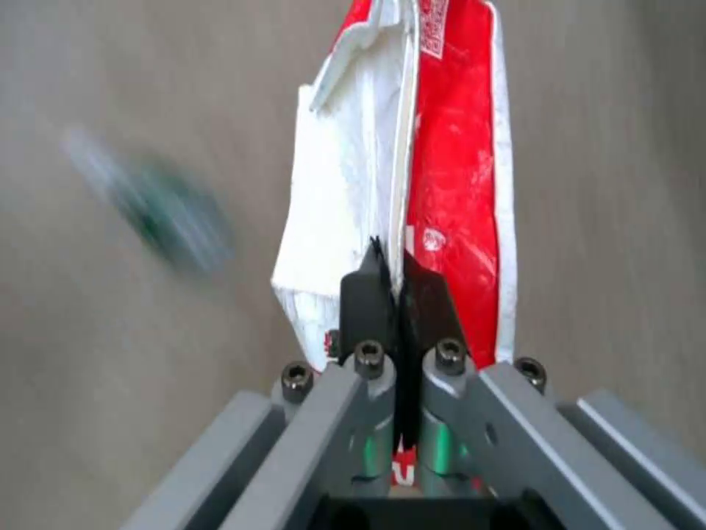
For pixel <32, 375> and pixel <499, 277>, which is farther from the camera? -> pixel <32, 375>
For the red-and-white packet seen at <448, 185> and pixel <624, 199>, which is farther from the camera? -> pixel <624, 199>
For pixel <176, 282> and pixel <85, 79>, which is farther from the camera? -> pixel <85, 79>
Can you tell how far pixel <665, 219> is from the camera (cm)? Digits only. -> 32.0
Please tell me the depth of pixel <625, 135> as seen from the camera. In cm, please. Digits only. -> 35.7
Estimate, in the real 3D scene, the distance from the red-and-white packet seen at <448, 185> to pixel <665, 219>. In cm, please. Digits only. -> 29.2
